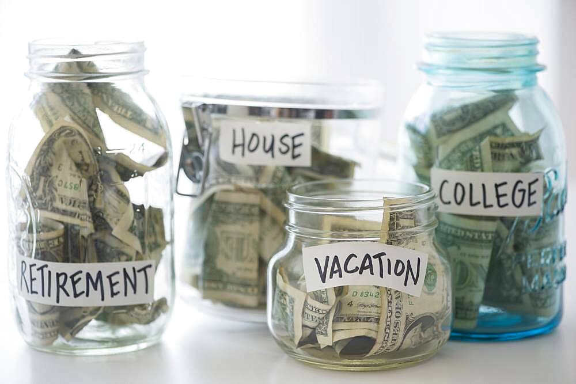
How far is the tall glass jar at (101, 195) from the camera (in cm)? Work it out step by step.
Opposite edges: (87, 41), (93, 354)
Physical size ≈ 17.1 cm
Size in the image = √((93 − 87)² + (354 − 41)²) = 313 px
Focal length ≈ 1470 px
Depth = focal length × physical size ÷ size in the image = 1470 × 17.1 ÷ 313 = 80.3 cm
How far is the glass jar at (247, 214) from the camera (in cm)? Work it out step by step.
Opposite edges: (262, 81), (262, 322)
Physical size ≈ 14.1 cm
Size in the image = 322 − 81 = 241 px
Depth = focal length × physical size ÷ size in the image = 1470 × 14.1 ÷ 241 = 86.0 cm
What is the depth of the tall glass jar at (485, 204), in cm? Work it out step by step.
Opposite edges: (485, 32), (485, 340)
Physical size ≈ 17.3 cm
Size in the image = 340 − 32 = 308 px
Depth = focal length × physical size ÷ size in the image = 1470 × 17.3 ÷ 308 = 82.6 cm
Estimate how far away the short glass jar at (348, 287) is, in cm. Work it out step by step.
Opposite edges: (357, 179), (357, 371)
Physical size ≈ 10.2 cm
Size in the image = 371 − 179 = 192 px
Depth = focal length × physical size ÷ size in the image = 1470 × 10.2 ÷ 192 = 78.1 cm
